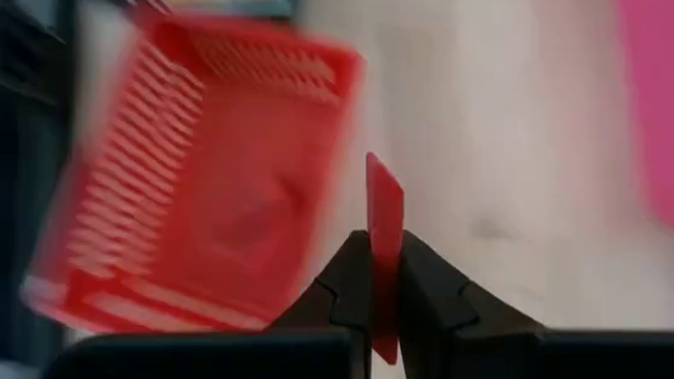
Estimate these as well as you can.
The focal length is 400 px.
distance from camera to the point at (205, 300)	8.5 in
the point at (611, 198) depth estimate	8.2 in
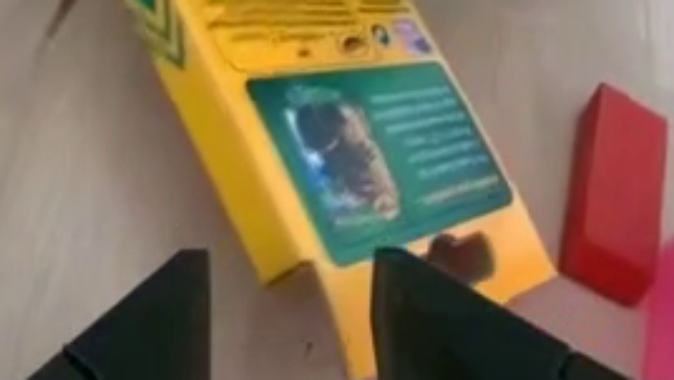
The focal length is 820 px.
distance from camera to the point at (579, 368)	3.0 in
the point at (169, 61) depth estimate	5.7 in
